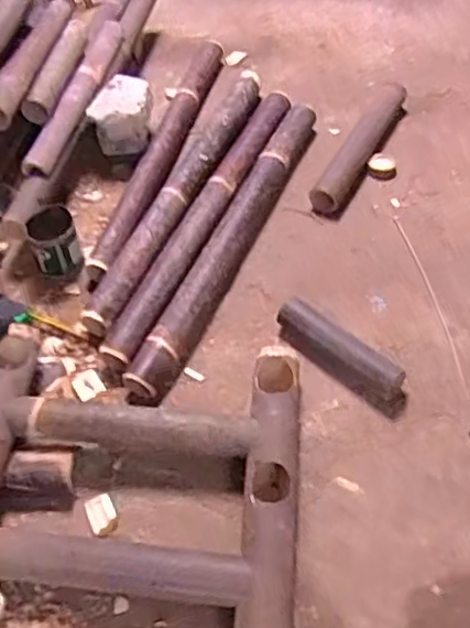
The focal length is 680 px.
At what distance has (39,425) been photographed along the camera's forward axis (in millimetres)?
1066

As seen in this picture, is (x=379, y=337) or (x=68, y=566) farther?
(x=379, y=337)

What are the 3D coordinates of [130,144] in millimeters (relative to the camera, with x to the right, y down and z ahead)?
(-240, -387, 1512)

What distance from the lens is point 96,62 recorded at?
5.144 feet

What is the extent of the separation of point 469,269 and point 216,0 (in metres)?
1.180

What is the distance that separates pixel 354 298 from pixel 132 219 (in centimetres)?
47.6

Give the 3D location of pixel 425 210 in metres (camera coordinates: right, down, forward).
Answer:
(0.408, -0.222, 1.442)

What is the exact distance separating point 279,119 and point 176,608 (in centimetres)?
106.5

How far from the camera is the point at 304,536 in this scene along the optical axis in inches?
41.03

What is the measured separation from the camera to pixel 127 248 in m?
1.342

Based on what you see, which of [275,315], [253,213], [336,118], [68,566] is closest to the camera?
[68,566]

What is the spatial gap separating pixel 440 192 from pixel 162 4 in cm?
101.9

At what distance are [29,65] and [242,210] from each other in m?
0.589

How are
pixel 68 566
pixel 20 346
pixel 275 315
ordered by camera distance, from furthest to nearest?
pixel 275 315 → pixel 20 346 → pixel 68 566

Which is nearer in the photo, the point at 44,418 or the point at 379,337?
the point at 44,418

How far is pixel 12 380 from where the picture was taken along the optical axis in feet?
3.666

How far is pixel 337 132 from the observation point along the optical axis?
1602 millimetres

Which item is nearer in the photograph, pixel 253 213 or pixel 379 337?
pixel 379 337

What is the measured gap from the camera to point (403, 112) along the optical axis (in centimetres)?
165.0

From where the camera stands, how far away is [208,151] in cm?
150.1

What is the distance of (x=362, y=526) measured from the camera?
1051 mm

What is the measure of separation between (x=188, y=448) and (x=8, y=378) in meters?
0.318

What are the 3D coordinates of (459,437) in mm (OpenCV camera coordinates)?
(357, 195, 1106)
